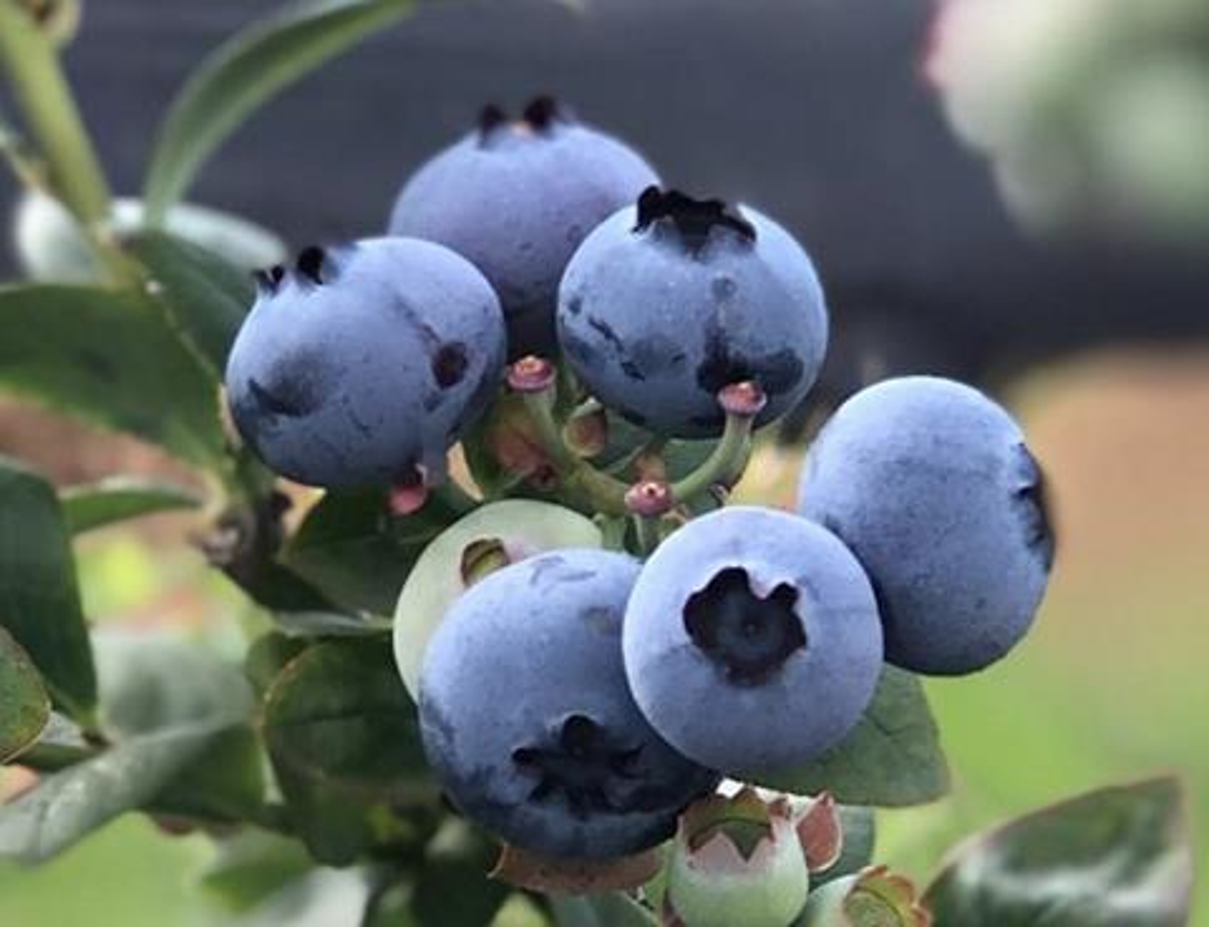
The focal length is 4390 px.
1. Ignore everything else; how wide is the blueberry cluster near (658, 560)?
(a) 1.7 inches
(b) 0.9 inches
(a)
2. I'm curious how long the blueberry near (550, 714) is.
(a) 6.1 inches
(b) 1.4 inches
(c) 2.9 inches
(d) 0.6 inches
(d)
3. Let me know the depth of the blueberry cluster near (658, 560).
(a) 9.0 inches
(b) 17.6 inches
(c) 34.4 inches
(a)
